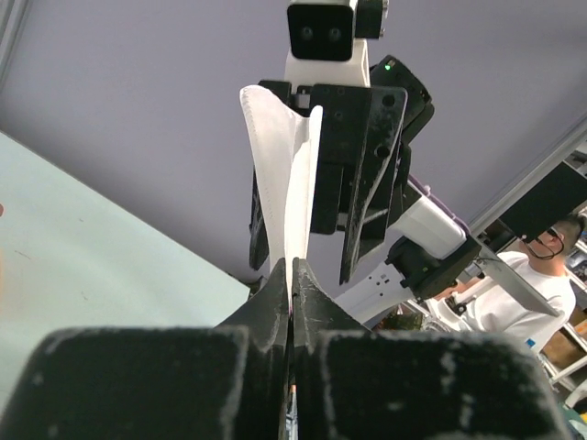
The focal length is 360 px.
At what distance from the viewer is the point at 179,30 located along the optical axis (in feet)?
2.28

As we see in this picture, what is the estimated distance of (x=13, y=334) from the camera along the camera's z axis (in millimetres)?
470

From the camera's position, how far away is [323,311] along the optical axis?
0.296ft

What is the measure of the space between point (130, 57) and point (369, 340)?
843mm

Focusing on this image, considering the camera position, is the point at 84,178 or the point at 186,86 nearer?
the point at 186,86

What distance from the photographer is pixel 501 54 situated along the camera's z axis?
2.261 ft

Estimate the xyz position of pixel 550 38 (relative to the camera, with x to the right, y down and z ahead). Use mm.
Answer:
(483, -350, 675)

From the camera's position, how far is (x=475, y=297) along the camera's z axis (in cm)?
145.3

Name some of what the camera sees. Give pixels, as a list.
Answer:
- thin filter [280, 174]

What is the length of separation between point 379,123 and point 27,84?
0.85 metres

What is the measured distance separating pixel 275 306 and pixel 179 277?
0.70 m

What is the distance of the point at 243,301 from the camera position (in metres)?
0.82

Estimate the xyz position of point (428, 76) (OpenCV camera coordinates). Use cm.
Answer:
(26.4, -29.2, 71.0)

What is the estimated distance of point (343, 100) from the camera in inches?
9.09

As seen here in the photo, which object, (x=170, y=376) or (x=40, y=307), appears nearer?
(x=170, y=376)

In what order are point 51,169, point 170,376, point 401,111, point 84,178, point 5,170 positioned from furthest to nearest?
point 84,178, point 51,169, point 5,170, point 401,111, point 170,376

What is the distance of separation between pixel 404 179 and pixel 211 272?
583 mm

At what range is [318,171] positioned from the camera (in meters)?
0.24
